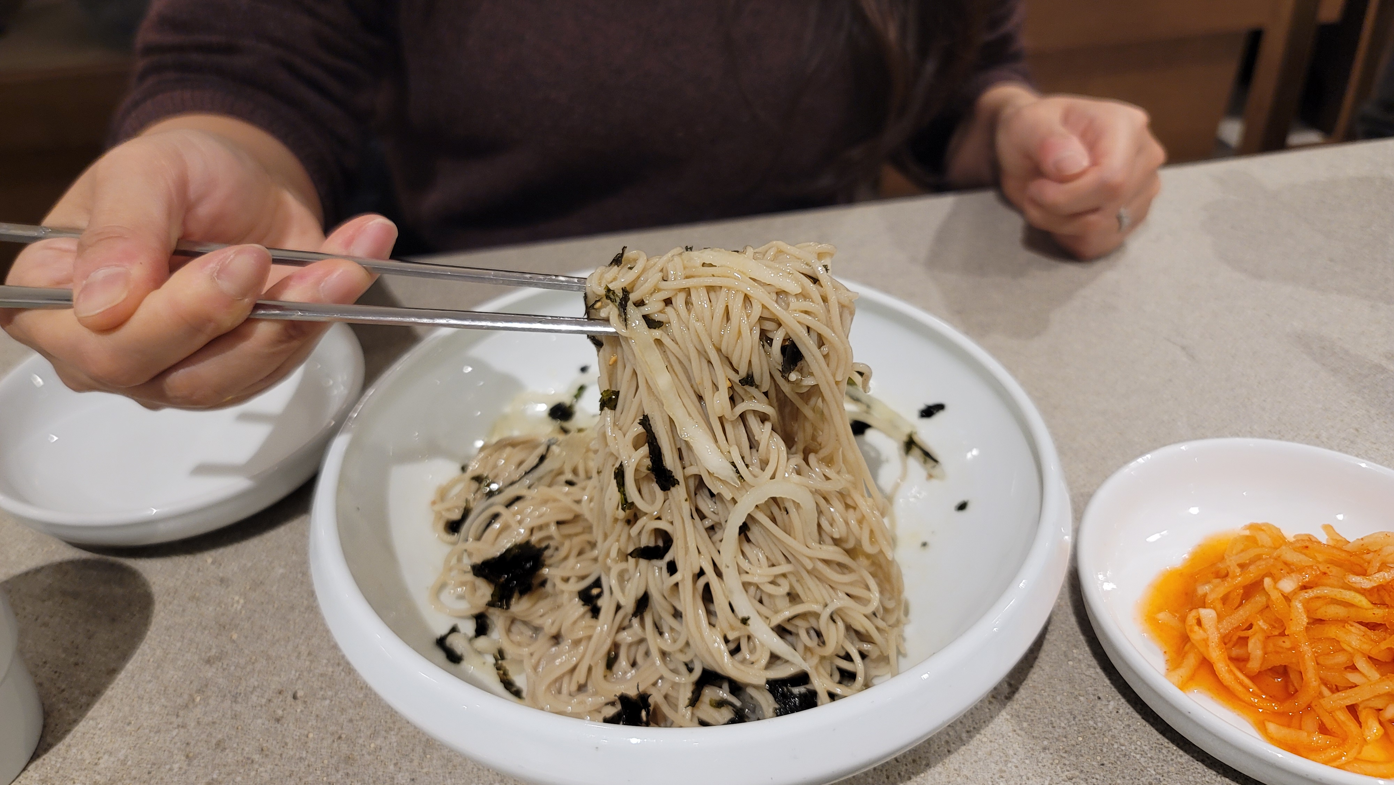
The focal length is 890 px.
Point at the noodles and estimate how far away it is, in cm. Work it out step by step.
Position in the image: (688, 511)
Edge pixels: (579, 716), (821, 247)
Size in pixels = √((821 - 579)² + (716 - 247)²) = 528 px
Physical size ≈ 15.0 cm
Depth = focal length · physical size / size in pixels = 890 · 15.0 / 528 = 25.3 cm
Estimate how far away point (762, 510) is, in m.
0.25
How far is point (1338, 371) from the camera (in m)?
0.34
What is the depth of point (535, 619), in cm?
26.8
